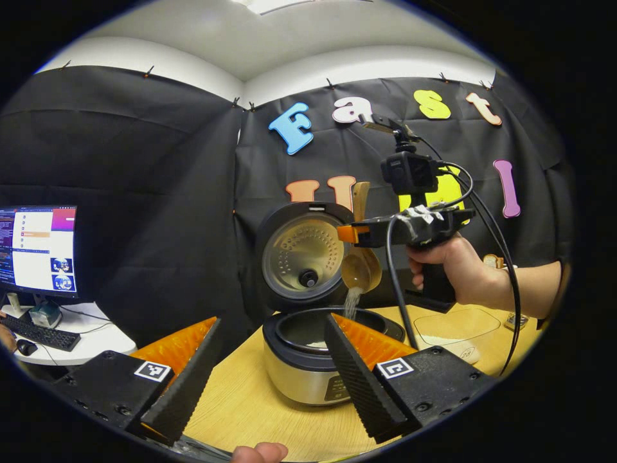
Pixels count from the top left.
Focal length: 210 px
Does the camera see the spot at pixel (205, 285) at a greater distance than the spot at pixel (243, 236)?
nope
I'm trying to tell which is farther from the camera, the spot at pixel (169, 96) or the spot at pixel (207, 100).
the spot at pixel (207, 100)
Need depth of the spot at pixel (153, 134) from the camera.
~23.5 inches
The spot at pixel (207, 100) to the spot at pixel (178, 283), how far?
~43.9 inches
Compute the depth of the spot at pixel (301, 148) in camera coordinates.
~37.5 inches
Estimate the true distance between the spot at pixel (169, 96) and the spot at pixel (301, 148).
~30.2 inches
